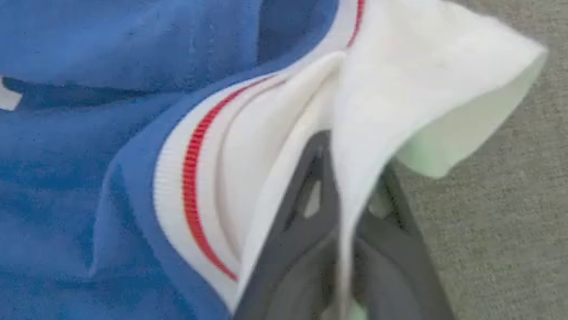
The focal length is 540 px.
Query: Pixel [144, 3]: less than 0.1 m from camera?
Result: no
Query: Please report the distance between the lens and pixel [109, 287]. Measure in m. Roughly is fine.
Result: 0.15 m, roughly.
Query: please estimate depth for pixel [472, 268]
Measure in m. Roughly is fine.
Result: Approximately 0.15 m.
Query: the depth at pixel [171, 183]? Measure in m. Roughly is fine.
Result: I'd say 0.12 m.
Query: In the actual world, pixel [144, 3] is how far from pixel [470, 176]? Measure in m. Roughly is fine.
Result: I'd say 0.11 m.
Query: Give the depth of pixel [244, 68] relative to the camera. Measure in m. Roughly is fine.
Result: 0.15 m from the camera.
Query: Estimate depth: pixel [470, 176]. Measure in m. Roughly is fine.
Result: It's 0.16 m away.
